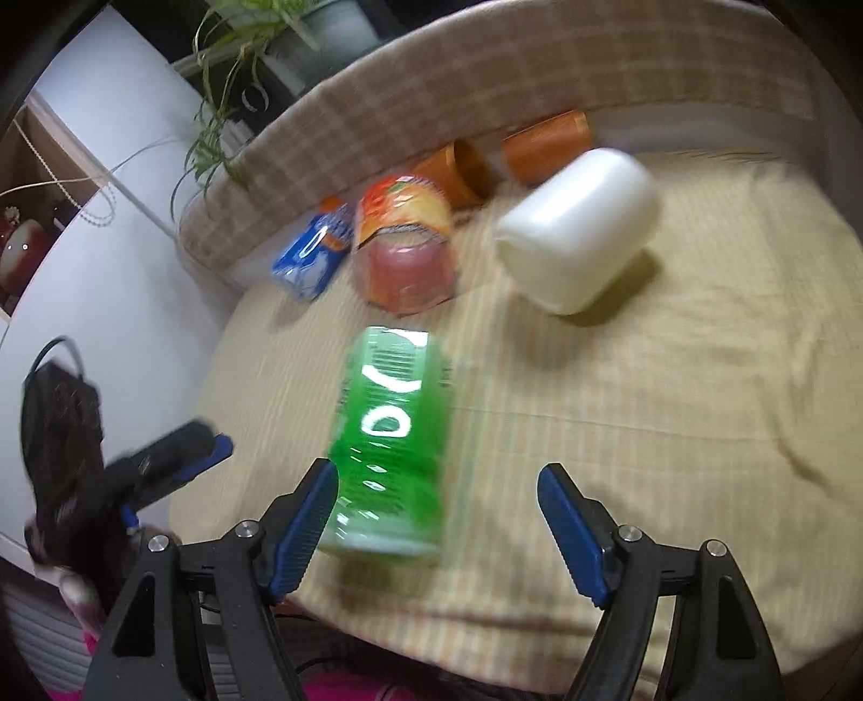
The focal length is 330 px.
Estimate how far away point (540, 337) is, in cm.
19.8
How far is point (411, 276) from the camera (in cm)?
22.8
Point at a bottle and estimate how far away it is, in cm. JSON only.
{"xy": [390, 437], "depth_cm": 15.6}
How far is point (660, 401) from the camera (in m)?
0.143
